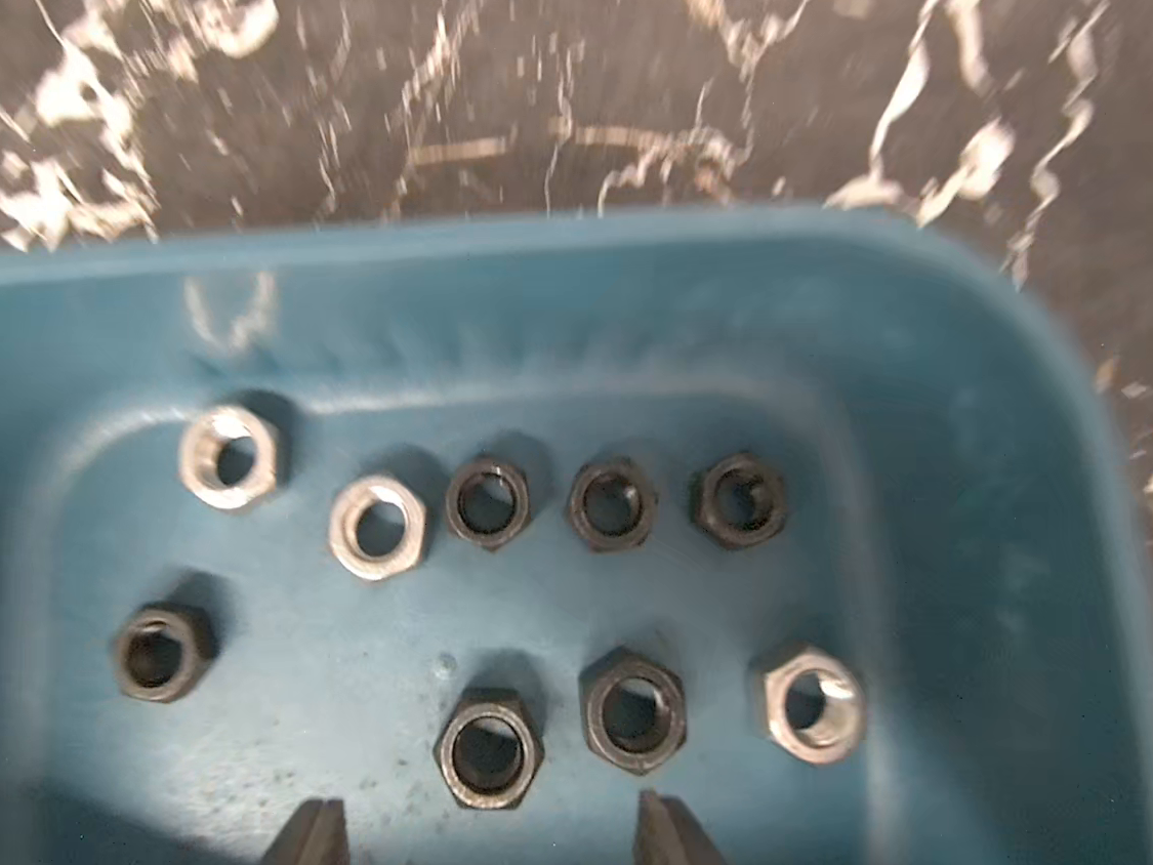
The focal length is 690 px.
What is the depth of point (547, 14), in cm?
20.4
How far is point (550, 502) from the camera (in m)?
0.18
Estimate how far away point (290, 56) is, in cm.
20.4
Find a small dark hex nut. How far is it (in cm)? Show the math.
Pixel: (635, 754)
Edge pixels: (580, 686), (685, 738)
Apparent size = sqrt((685 - 580)**2 + (738 - 686)**2) = 117 px
True size ~ 2.7 cm
Depth = focal length * true size / apparent size = 690 * 2.7 / 117 = 15.9 cm
